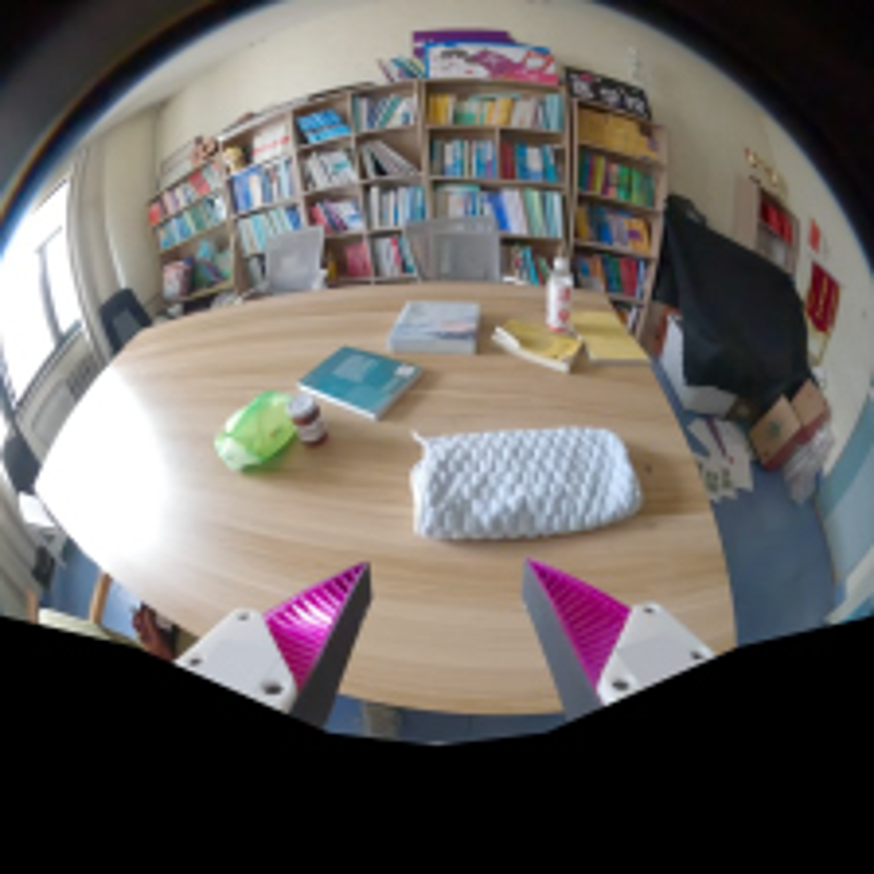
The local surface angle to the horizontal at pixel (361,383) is 2°.
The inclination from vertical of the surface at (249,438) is 38°.
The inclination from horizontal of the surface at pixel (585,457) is 3°.
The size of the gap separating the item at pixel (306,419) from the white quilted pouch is 0.174 meters.
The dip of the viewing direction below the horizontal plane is 46°.
